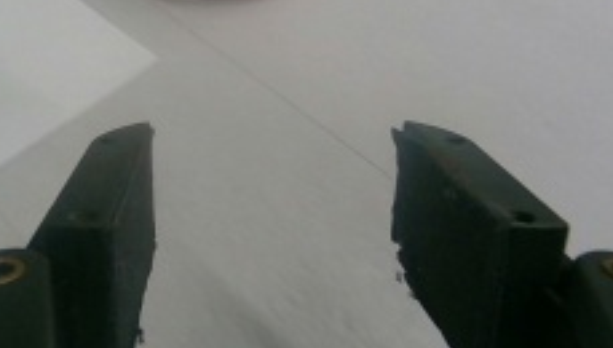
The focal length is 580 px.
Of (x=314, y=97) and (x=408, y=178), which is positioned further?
(x=314, y=97)

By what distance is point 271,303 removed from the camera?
0.147 m

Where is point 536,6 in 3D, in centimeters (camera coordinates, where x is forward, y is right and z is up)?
(24.8, 9.3, 6.9)

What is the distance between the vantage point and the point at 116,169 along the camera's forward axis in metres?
0.082

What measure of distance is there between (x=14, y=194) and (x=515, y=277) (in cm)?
12.8

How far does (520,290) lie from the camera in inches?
3.01

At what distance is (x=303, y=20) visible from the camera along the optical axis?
218 millimetres

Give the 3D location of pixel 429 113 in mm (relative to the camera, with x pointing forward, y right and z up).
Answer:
(198, 40, 20)

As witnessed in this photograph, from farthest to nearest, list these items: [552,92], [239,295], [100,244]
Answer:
[552,92] → [239,295] → [100,244]

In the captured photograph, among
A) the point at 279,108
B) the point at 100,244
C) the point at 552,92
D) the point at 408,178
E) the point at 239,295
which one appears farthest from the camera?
the point at 552,92

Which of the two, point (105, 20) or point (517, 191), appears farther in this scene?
point (105, 20)

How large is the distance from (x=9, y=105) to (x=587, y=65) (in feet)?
0.671

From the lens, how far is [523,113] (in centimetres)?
20.6

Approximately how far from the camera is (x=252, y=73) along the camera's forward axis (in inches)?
7.70

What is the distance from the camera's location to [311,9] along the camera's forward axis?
0.730ft

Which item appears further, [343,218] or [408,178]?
[343,218]

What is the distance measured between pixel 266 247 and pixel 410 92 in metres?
0.081

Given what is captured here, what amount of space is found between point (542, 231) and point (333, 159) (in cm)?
10.7

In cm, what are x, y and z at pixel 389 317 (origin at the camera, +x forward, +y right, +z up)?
(15.1, 2.0, -3.5)

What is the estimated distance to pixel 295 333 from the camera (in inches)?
5.65

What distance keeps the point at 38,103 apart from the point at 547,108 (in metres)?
0.169

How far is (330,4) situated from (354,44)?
24 mm

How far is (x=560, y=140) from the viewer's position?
202 millimetres
